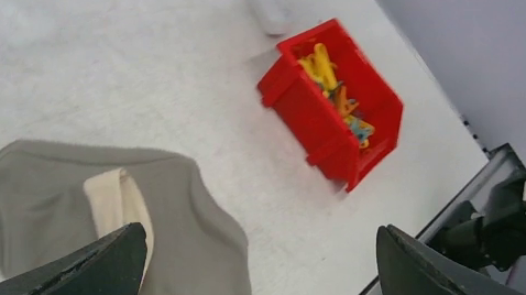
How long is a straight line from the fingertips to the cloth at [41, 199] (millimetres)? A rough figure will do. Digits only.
274
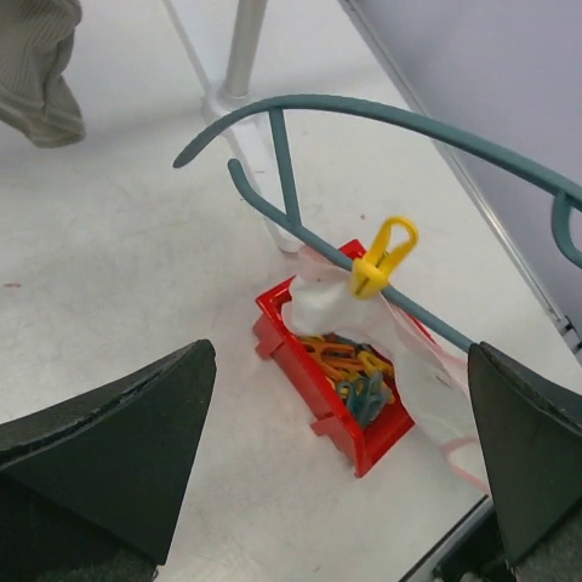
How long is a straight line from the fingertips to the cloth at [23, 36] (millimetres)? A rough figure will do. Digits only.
191
